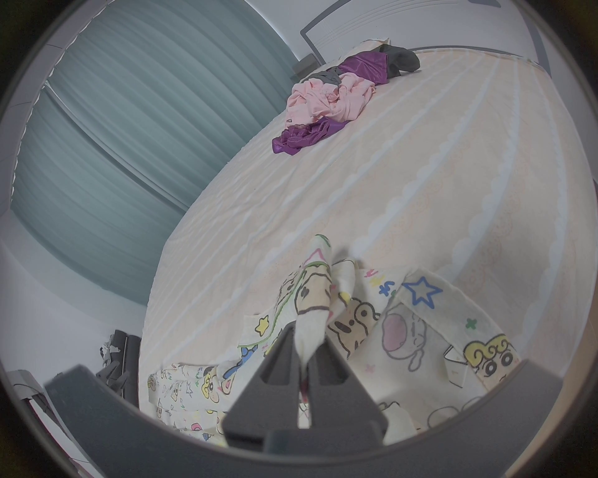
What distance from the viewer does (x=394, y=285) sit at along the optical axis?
0.101m

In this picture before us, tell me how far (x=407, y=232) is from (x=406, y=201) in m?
0.037

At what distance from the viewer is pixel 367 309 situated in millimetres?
105

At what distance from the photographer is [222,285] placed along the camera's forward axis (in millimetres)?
258

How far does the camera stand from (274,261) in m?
0.210

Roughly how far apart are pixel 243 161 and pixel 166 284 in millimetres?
638

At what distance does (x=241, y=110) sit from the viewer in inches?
44.04

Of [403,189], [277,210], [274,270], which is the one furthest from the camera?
[277,210]

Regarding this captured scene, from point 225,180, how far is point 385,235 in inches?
29.90

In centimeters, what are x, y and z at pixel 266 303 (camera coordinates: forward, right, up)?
(18.1, -3.9, -7.5)

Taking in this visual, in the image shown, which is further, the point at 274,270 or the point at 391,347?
the point at 274,270

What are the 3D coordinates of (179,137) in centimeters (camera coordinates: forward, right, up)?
(100.1, -99.7, 85.6)

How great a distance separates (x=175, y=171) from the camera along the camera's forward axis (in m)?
1.120

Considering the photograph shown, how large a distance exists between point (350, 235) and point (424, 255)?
0.074 m

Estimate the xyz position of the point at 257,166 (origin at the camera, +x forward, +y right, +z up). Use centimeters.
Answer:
(48.6, -13.6, 24.1)

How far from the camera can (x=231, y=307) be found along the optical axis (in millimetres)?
215

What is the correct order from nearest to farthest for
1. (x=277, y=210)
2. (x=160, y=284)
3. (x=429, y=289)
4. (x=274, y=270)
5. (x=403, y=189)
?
(x=429, y=289)
(x=403, y=189)
(x=274, y=270)
(x=277, y=210)
(x=160, y=284)

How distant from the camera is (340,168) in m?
0.230

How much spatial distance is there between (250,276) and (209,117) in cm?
151.0

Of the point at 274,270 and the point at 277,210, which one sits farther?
the point at 277,210

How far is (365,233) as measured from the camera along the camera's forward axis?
15.5 cm

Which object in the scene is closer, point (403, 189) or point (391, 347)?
point (391, 347)

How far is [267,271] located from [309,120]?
0.377 m
